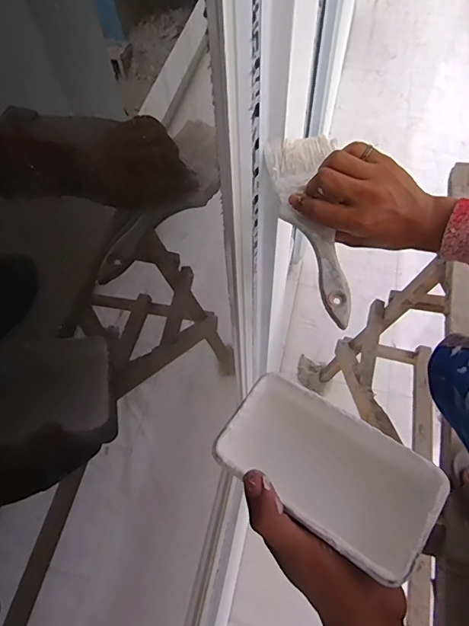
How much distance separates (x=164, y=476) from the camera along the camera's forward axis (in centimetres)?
226.8

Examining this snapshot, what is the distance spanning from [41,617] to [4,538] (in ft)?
1.971

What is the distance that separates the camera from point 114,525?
2.018 meters

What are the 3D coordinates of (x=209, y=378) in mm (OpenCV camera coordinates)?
(-118, 313, 2124)

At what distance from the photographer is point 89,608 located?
5.674ft

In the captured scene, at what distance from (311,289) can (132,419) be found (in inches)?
44.70

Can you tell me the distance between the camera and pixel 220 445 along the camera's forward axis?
0.314 m

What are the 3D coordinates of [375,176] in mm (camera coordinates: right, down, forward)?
(130, -126, 411)

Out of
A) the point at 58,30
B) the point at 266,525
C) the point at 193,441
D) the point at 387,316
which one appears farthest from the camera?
the point at 193,441

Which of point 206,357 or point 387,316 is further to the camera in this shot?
point 206,357

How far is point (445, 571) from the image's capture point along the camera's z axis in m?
0.627

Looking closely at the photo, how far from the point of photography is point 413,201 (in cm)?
42.4

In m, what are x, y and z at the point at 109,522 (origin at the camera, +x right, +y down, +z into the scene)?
(-0.565, 0.942, 2.013)

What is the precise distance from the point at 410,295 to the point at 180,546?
1564 mm

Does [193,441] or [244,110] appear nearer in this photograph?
[244,110]

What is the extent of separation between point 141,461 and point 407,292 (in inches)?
63.79

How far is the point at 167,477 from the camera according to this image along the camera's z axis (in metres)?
2.272

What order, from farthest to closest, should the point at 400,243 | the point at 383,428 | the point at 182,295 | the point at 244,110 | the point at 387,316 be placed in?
the point at 182,295 > the point at 387,316 > the point at 383,428 > the point at 400,243 > the point at 244,110

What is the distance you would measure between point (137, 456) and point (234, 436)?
209.7cm

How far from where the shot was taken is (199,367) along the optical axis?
2.082 meters

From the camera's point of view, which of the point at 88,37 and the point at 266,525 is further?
the point at 88,37

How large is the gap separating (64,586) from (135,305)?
111.6 cm

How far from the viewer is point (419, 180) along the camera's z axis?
2622mm
